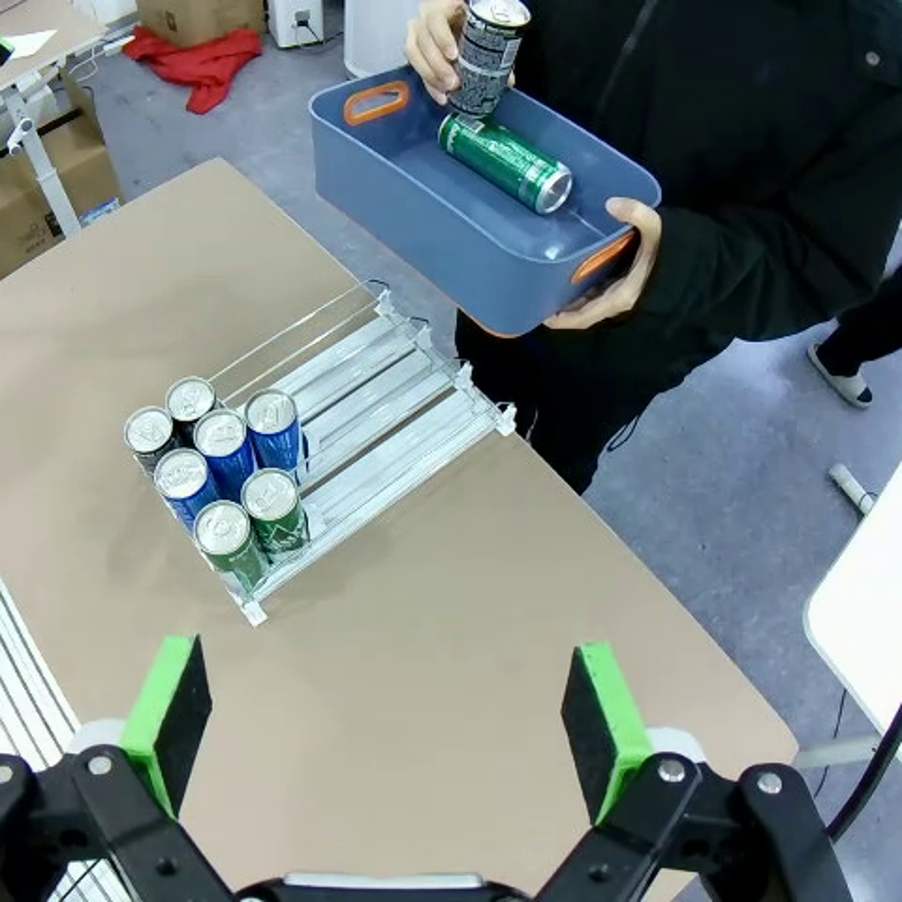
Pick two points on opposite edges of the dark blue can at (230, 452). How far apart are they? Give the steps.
Actual size ≈ 4.3 cm
Opposite edges: (209, 464), (249, 443)
Size in the image = √((249 - 209)² + (464 - 443)²) = 45 px
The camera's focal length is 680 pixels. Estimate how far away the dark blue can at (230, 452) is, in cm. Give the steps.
Distance = focal length · actual size / size in the image = 680 · 4.3 / 45 = 65.0 cm
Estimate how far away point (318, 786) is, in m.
0.62
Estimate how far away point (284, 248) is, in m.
0.93
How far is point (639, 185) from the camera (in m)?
0.55
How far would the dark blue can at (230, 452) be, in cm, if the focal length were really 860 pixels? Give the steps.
Distance = focal length · actual size / size in the image = 860 · 4.3 / 45 = 82.2 cm
